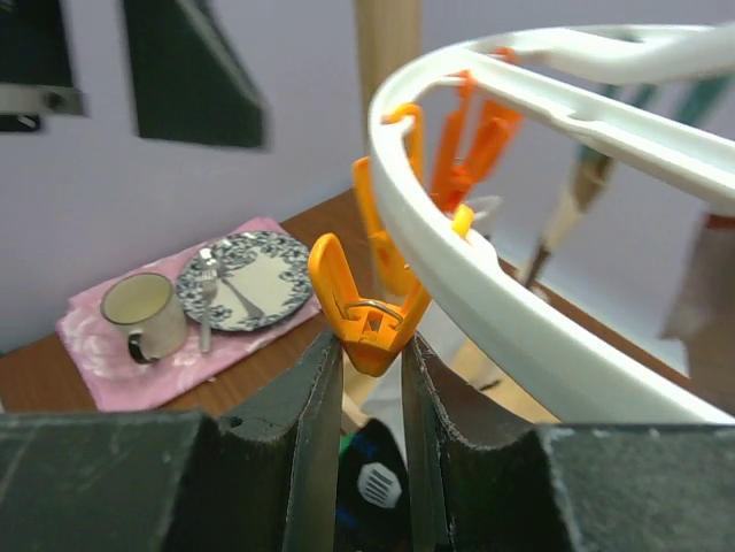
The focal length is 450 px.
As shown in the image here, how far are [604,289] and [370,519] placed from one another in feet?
1.574

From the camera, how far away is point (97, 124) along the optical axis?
22.74 inches

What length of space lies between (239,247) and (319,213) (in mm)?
171

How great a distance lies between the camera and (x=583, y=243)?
26.48 inches

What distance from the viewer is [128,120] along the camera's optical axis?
599mm

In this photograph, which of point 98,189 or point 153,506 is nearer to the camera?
point 153,506

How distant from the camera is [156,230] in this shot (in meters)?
0.717

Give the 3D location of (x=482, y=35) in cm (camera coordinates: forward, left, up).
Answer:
(63.7, -15.1, 35.2)

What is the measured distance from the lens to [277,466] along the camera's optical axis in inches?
2.11

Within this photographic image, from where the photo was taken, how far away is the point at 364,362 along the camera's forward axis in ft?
0.447

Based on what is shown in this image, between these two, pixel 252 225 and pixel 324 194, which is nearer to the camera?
pixel 252 225

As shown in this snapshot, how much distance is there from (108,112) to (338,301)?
602 mm

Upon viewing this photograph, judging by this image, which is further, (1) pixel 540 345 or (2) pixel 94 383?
(2) pixel 94 383

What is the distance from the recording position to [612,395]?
82 mm

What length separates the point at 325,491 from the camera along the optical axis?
0.100 m

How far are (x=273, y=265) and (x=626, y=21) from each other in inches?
22.41

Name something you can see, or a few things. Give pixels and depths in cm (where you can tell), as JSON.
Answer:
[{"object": "hanger", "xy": [482, 299]}, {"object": "orange peg", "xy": [365, 312], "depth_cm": 13.4}]

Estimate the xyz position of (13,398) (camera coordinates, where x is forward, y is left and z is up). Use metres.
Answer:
(0.572, 0.466, -0.148)
